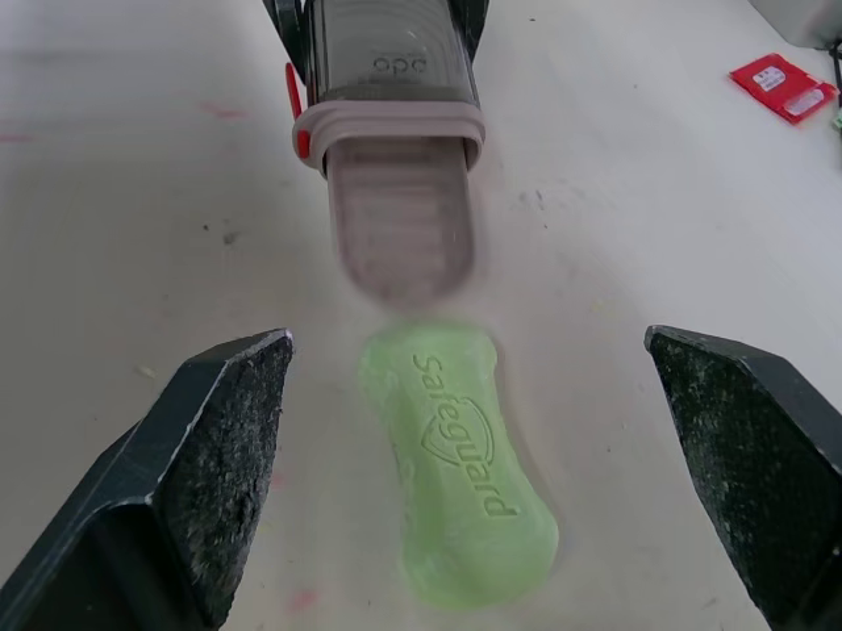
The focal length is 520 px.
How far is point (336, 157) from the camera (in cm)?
16.8
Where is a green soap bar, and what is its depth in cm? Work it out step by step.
Position in the image: (454, 459)
Edges: (430, 325), (493, 603)
Span in the image = √((493 - 430)² + (603 - 325)²) = 285 px
True span ≈ 8.8 cm
Distance from the camera = focal length × true span / span in the image = 520 × 8.8 / 285 = 16.1 cm
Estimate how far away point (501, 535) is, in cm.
14.2
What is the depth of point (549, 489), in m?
0.170
